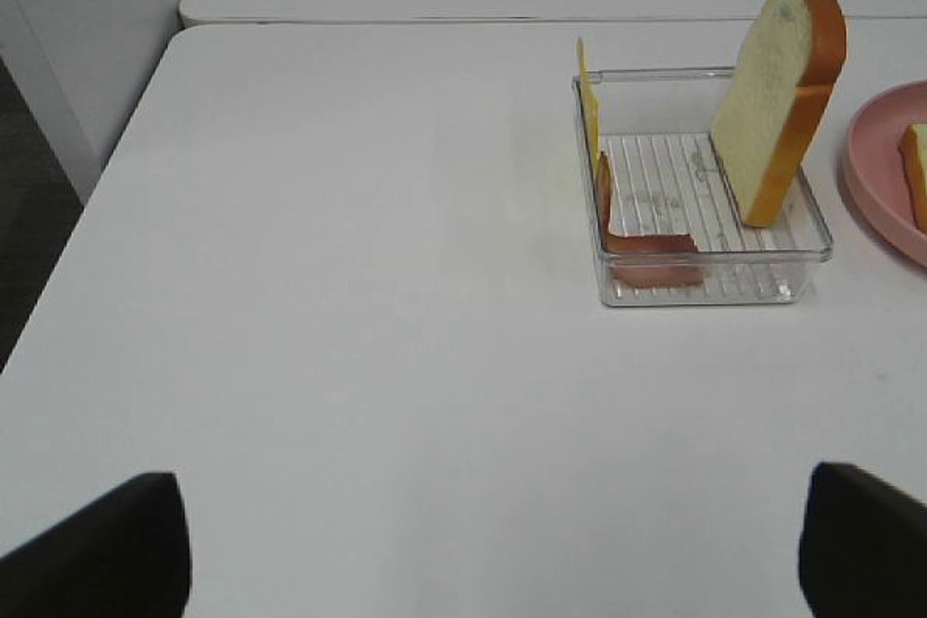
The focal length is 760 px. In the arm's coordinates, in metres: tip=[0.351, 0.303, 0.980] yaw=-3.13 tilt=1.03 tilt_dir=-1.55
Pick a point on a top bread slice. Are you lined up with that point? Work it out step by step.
Top bread slice: at (792, 58)
Spot straight below the gripper: below the picture
Gap right in the picture: about 0.176 m
Gap up in the picture: about 0.349 m
Picture right, in the arm's axes = (cos(yaw), sin(yaw)) = (cos(-3.13), sin(-3.13)) = (-1.000, -0.012)
Picture up, in the arm's axes = (-sin(yaw), cos(yaw)) = (0.012, -1.000)
Move = gap right * picture right + gap up * picture up = 0.176 * (-1.000, -0.012) + 0.349 * (0.012, -1.000) = (-0.172, -0.351) m
New position = tip + move = (0.351, 0.303) + (-0.172, -0.351) = (0.179, -0.048) m
Length of the move = sqrt((-0.172)^2 + (-0.351)^2) = 0.391 m
Lined up (within 0.02 m)? 0.391 >= 0.02, so no
